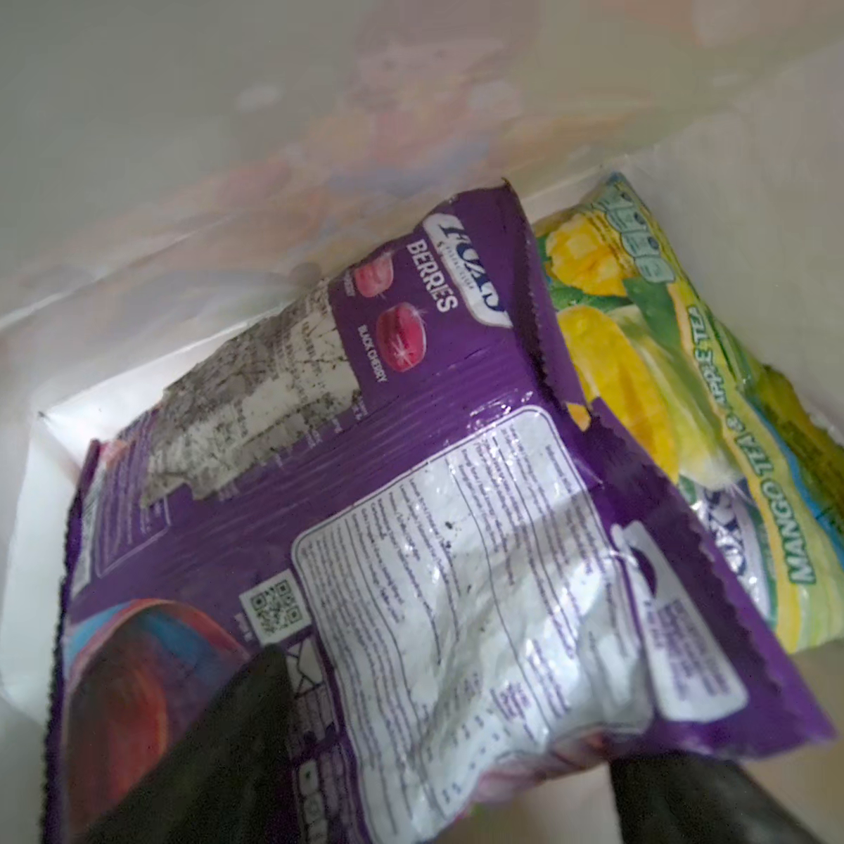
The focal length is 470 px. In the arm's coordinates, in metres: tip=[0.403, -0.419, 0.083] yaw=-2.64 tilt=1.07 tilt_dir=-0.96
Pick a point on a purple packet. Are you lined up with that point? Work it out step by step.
Purple packet: at (427, 452)
Going straight down, the gripper lands at: (439, 671)
Offset right in the image ≈ 0.001 m
Offset up in the image ≈ 0.036 m
Image right, in the arm's axes = (cos(yaw), sin(yaw)) = (cos(-2.64), sin(-2.64)) = (-0.877, -0.481)
Image up, in the arm's axes = (-sin(yaw), cos(yaw)) = (0.481, -0.877)
Move = offset right × image right + offset up × image up = 0.001 × (-0.877, -0.481) + 0.036 × (0.481, -0.877) = (0.016, -0.032) m
Goal = tip + move = (0.403, -0.419) + (0.016, -0.032) = (0.419, -0.451) m
Length of the move = √(0.016² + (-0.032)²) = 0.036 m
Lined up (within 0.02 m)? 0.036 ≥ 0.02, so no
